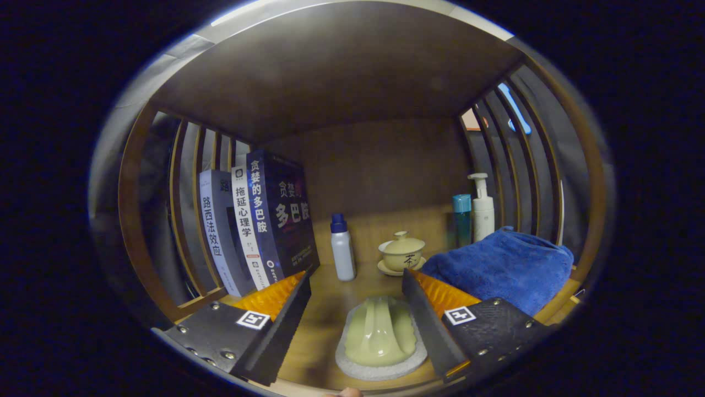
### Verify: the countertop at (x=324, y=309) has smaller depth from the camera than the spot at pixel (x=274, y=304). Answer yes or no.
No.

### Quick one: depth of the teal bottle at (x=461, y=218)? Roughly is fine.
30cm.

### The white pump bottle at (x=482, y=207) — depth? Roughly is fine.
29cm.

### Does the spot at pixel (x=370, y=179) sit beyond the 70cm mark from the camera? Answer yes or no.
No.

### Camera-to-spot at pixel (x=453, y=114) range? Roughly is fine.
34cm.

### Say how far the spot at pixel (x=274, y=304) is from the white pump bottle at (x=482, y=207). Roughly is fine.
36cm.

